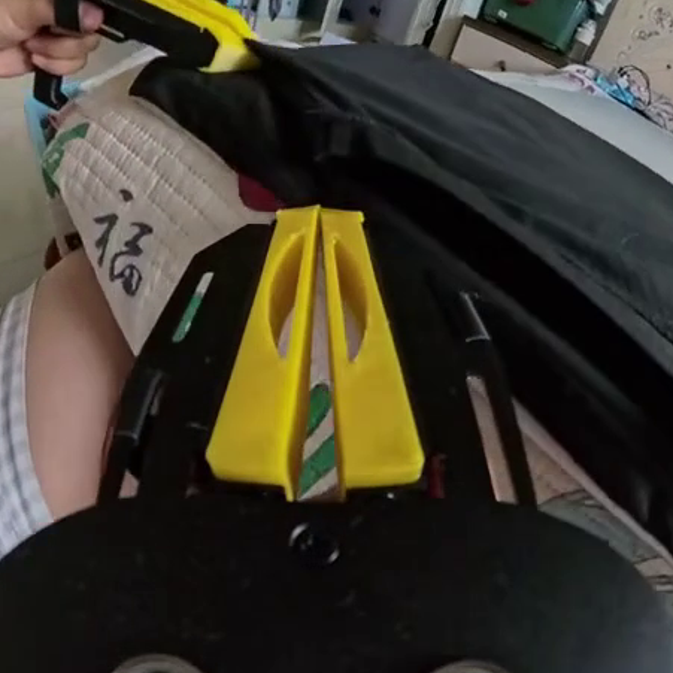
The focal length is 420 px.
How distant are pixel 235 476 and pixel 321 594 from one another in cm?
2.4

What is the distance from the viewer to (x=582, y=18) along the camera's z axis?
1.578m

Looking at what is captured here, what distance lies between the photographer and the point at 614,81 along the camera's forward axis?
145.3 cm

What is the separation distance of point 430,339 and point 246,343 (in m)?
0.036

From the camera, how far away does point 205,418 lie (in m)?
0.071

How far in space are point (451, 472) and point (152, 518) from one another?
0.044 metres

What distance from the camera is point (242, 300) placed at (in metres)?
0.088

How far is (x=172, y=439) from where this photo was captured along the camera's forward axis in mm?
68

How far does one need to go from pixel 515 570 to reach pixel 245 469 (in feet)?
0.137

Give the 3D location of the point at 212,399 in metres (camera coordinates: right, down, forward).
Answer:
(-0.021, 0.012, 0.073)

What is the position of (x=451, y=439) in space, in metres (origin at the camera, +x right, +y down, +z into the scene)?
(0.019, 0.017, 0.069)

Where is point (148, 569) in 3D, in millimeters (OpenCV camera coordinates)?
(-24, 32, 50)

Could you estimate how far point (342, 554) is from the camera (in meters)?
0.053

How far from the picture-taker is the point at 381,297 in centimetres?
9.0

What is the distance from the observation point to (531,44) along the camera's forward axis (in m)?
1.661

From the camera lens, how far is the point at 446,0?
1.711m
